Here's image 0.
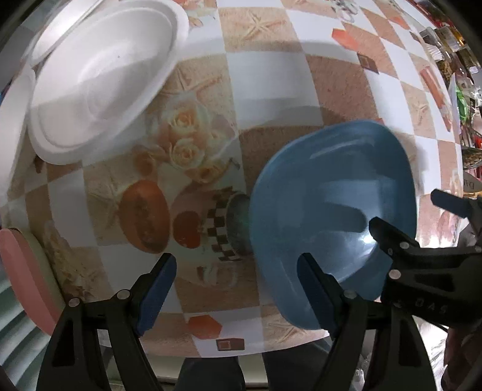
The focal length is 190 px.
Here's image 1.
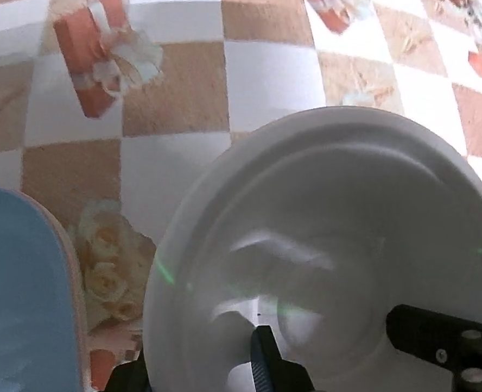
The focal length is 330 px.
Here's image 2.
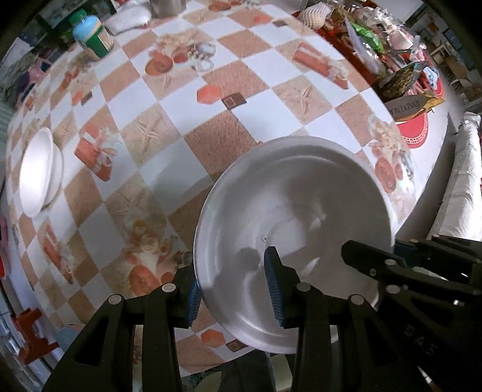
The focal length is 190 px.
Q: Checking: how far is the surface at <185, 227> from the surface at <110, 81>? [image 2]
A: 26.4 cm
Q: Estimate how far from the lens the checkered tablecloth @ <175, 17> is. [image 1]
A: 20.1 cm
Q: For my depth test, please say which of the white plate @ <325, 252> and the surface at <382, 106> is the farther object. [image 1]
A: the surface at <382, 106>
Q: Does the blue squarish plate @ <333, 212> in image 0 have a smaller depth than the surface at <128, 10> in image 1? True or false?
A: true
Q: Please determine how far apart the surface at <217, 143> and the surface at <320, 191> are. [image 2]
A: 12.2 cm
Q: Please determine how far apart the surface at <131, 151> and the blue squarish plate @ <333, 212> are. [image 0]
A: 20.3 cm
